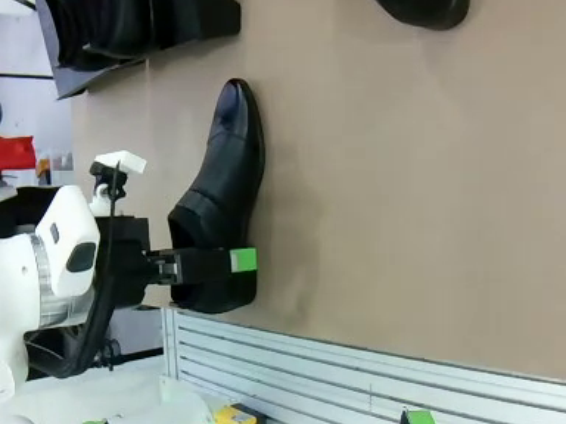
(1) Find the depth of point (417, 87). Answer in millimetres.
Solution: 466 mm.
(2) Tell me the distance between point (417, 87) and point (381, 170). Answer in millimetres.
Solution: 86 mm.
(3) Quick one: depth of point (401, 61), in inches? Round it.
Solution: 19 in.
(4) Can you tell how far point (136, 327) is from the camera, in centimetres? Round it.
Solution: 273 cm.
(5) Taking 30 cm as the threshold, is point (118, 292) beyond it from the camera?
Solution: Yes.
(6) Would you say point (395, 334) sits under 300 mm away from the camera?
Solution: No.
